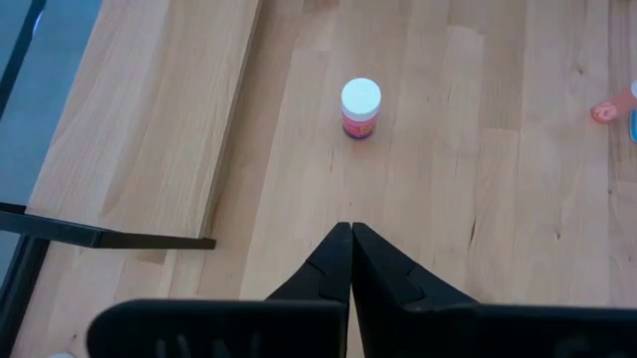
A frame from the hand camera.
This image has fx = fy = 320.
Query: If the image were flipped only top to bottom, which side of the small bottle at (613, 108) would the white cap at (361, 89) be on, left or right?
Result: left
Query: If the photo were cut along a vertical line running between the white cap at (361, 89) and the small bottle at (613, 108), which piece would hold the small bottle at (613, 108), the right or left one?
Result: right
